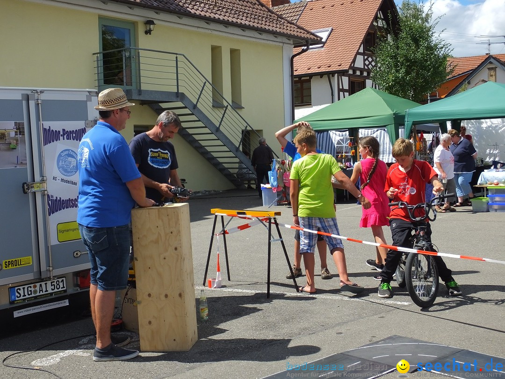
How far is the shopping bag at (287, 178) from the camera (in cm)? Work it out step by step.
Edges: (286, 171), (286, 186)
Physical size ≈ 39.1 cm
Apparent size = 186 - 171 = 15 px
Focal length ≈ 590 px
Distance = focal length × physical size / apparent size = 590 × 39.1 / 15 = 1537.9 cm
